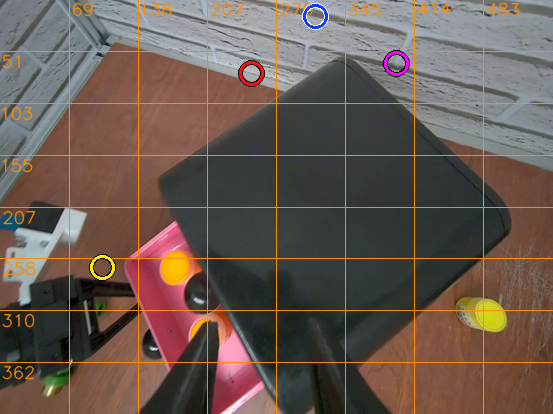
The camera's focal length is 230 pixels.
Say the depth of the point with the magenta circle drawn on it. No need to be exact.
339 millimetres
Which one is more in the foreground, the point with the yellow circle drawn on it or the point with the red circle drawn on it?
The point with the yellow circle drawn on it
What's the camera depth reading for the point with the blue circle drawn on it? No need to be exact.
324 millimetres
